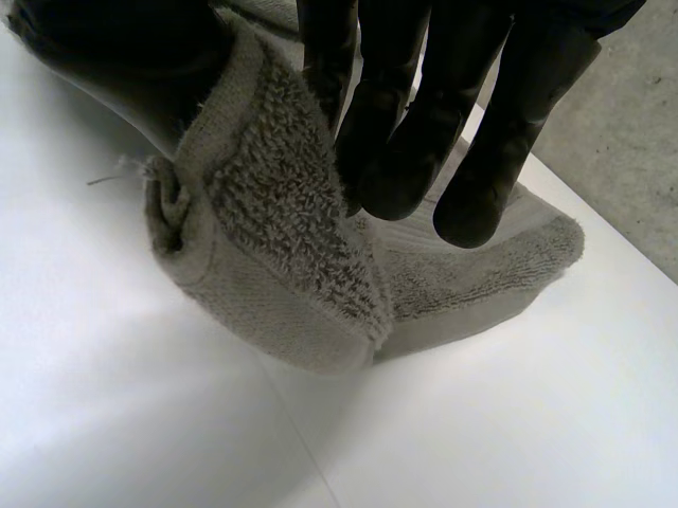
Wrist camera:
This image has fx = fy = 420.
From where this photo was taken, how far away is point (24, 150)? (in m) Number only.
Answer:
0.194
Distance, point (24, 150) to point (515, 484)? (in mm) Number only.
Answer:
282
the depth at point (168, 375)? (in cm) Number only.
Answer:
15.7
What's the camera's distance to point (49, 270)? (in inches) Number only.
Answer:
6.4
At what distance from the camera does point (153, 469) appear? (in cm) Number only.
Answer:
13.5
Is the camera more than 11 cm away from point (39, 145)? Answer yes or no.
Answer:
yes
